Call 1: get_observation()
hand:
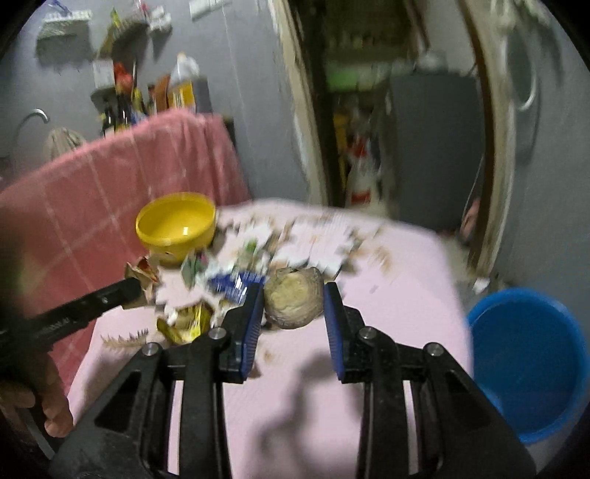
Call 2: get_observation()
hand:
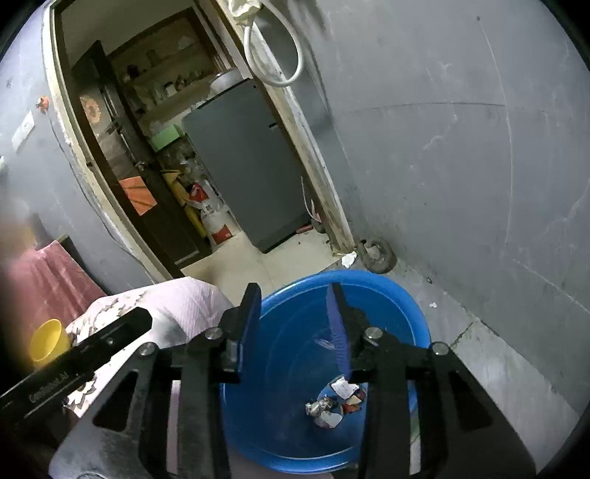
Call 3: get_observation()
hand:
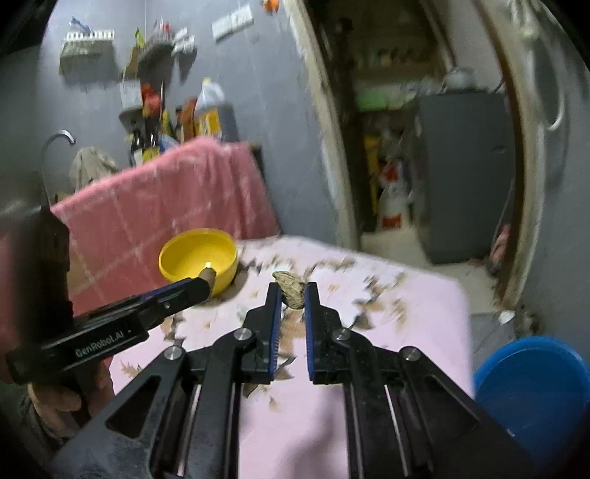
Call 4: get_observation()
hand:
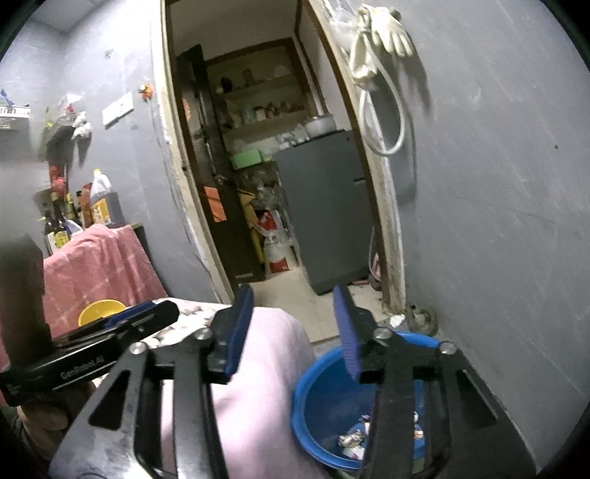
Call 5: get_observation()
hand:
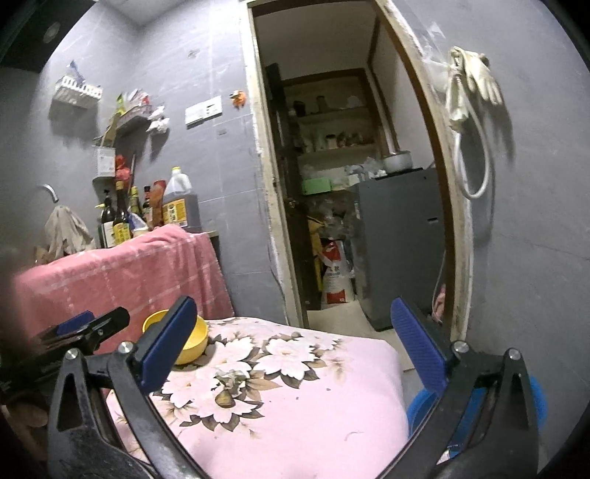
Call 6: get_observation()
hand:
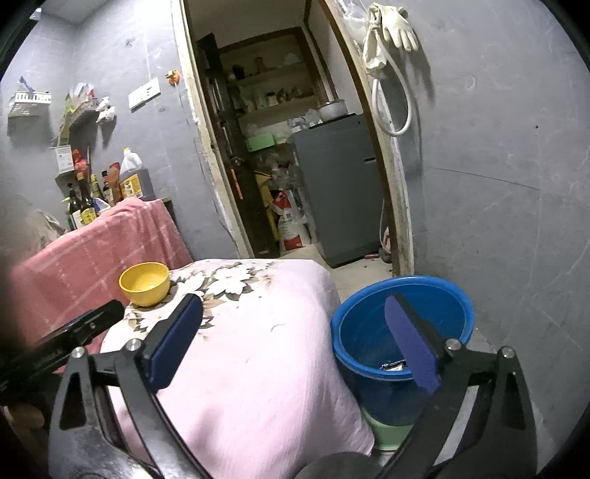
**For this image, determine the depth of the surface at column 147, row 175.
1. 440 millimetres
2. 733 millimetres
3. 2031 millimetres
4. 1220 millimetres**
2

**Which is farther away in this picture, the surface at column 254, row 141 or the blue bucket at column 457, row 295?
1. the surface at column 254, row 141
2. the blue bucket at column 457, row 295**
1

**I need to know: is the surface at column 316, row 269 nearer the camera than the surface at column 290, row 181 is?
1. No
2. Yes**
2

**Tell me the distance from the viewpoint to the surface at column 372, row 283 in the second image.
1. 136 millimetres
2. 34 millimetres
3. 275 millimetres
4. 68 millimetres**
3

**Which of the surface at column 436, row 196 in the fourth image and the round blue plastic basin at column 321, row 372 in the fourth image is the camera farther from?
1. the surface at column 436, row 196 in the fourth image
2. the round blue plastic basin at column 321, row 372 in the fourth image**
1

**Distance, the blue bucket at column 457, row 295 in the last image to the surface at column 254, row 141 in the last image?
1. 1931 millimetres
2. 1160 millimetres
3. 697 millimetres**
1

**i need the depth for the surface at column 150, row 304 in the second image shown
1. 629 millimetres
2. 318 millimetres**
2

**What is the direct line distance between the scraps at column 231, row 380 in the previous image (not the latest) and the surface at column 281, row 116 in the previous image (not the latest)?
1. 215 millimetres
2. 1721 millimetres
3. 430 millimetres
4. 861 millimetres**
2

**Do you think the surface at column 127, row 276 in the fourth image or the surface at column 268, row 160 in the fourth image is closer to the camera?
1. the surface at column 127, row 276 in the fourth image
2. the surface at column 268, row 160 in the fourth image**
1

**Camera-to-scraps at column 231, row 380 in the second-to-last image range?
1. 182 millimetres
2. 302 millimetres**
2

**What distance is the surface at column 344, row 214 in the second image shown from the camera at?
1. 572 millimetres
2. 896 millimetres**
2

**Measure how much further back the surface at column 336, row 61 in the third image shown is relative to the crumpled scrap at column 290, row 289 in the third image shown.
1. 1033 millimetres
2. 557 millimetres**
1

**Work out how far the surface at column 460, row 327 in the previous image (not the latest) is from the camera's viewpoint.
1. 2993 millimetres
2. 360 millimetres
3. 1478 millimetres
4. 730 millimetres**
4

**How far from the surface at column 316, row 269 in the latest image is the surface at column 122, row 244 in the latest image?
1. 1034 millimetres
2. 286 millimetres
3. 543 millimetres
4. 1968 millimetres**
3

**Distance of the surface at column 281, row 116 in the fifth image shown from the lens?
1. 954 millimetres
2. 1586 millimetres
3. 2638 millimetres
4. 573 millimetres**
2

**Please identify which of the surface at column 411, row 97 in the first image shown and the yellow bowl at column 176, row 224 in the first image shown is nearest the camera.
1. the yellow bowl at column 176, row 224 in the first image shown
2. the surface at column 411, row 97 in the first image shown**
1

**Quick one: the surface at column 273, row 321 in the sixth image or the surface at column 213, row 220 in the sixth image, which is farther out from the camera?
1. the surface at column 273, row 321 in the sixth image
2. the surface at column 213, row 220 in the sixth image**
2

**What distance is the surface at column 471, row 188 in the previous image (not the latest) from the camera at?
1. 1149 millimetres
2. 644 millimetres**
2

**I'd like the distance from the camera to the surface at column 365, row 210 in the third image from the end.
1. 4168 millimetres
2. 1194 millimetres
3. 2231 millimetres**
2

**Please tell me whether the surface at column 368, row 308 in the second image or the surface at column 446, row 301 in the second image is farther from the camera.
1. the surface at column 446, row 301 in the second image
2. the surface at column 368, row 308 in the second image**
1

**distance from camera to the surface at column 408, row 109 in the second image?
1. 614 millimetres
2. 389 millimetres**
2

